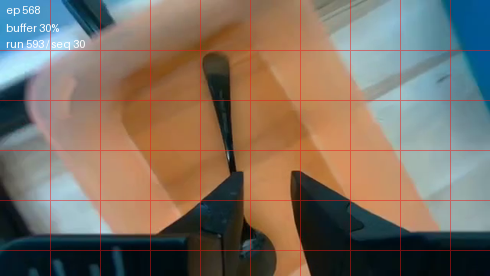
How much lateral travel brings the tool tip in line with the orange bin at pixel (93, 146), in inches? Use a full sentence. Taken left-right from the claw, the orange bin at pixel (93, 146) is located 4.5 inches left.
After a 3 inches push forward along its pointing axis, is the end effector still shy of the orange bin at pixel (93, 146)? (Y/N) N
